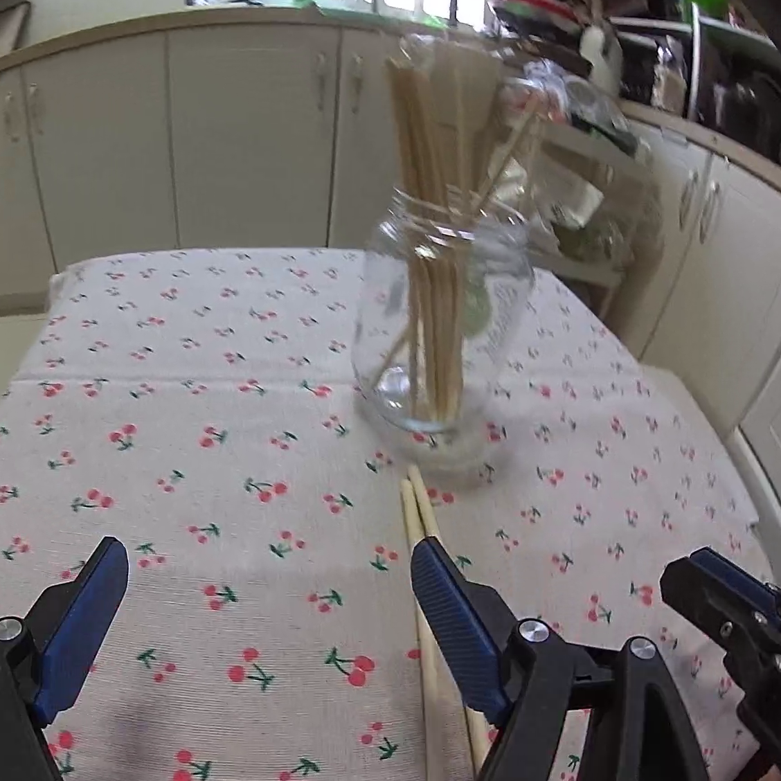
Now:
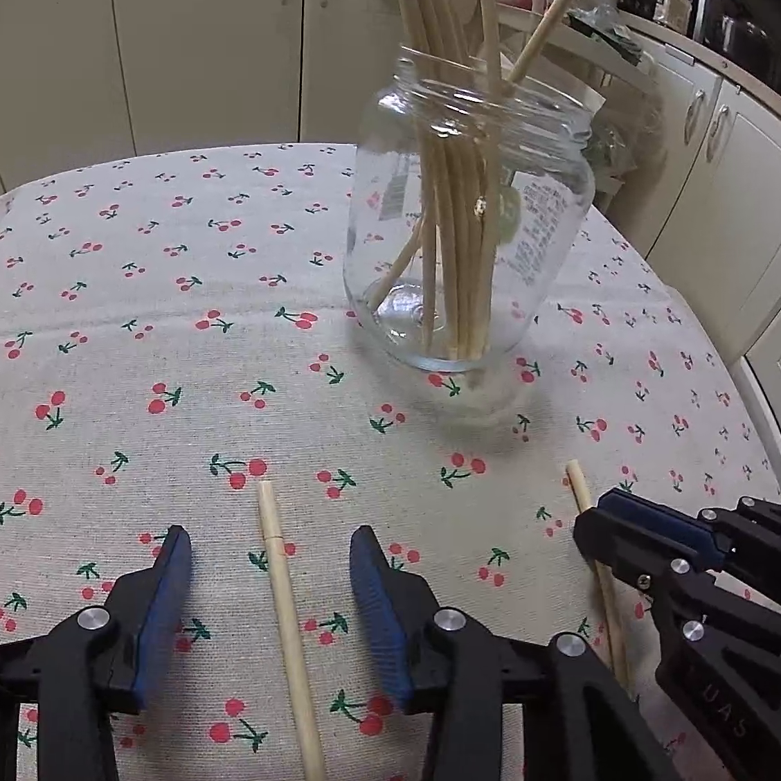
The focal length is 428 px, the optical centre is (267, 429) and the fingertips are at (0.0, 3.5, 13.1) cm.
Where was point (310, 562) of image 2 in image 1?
[314, 554]
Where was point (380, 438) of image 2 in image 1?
[373, 475]
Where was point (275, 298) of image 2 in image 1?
[300, 374]
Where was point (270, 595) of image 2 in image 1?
[284, 574]
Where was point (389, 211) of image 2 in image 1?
[391, 309]
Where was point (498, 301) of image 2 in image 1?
[473, 379]
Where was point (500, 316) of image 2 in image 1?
[474, 390]
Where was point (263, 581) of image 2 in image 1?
[280, 564]
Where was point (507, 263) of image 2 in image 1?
[482, 348]
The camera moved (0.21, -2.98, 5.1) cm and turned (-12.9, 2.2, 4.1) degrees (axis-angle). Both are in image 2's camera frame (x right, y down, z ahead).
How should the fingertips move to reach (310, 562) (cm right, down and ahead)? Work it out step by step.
Match in image 1: (314, 554)
Lens distortion: small
With the camera's turn undone = (314, 554) rotated by (12.9, -2.2, -4.1) degrees = (301, 451)
Parallax in y = 451 - 562 = -111 px
Pixels from centre = 451 - 429 = 22 px
Depth = (focal length * move down - pixels from centre * move ahead) / parallax = (428 * (-2.98) - 22 * 5.1) / (-111) = (-1275.44 - 112.2) / (-111) = -1387.64 / (-111) = 12.5 cm
Right of the camera = (x - centre x) * depth / focal length = (310 - 267) * 12.5 / 428 = 1.3 cm
Down from the camera = (y - centre y) * depth / focal length = (562 - 429) * 12.5 / 428 = 3.9 cm
From the fingertips = (right, down, depth) - fingertips = (1.3, 3.9, 12.5) - (0.0, 3.5, 13.1) = (1.3, 0.4, -0.6) cm
Would the fingertips close on that exact spot? yes
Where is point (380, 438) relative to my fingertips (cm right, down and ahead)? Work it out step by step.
Match in image 1: (373, 475)
Lens distortion: small
With the camera's turn undone = (373, 475) rotated by (12.9, -2.2, -4.1) degrees = (356, 371)
Parallax in y = 371 - 438 = -67 px
Pixels from centre = 371 - 429 = -58 px
Depth = (focal length * move down - pixels from centre * move ahead) / parallax = (428 * (-2.98) - (-58) * 5.1) / (-67) = (-1275.44 - (-295.8)) / (-67) = -979.64 / (-67) = 14.6 cm
Right of the camera = (x - centre x) * depth / focal length = (380 - 267) * 14.6 / 428 = 3.9 cm
Down from the camera = (y - centre y) * depth / focal length = (438 - 429) * 14.6 / 428 = 0.3 cm
From the fingertips = (right, down, depth) - fingertips = (3.9, 0.3, 14.6) - (0.0, 3.5, 13.1) = (3.9, -3.2, 1.5) cm
Would the fingertips close on that exact spot? no
